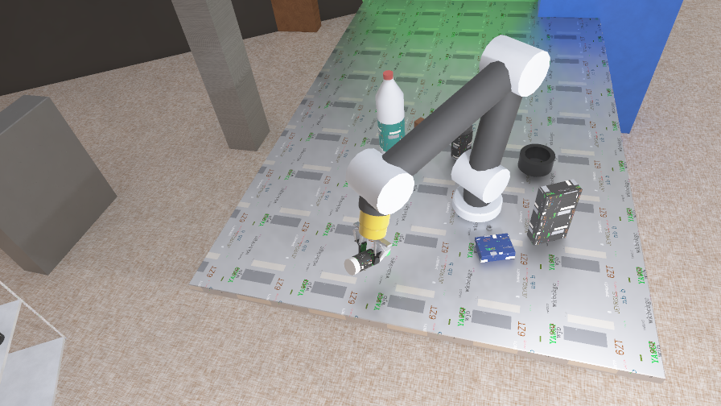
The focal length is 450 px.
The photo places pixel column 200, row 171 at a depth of 2.6 metres.
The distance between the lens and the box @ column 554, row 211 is 1.2 metres.
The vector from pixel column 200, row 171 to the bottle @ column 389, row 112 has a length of 1.6 metres.
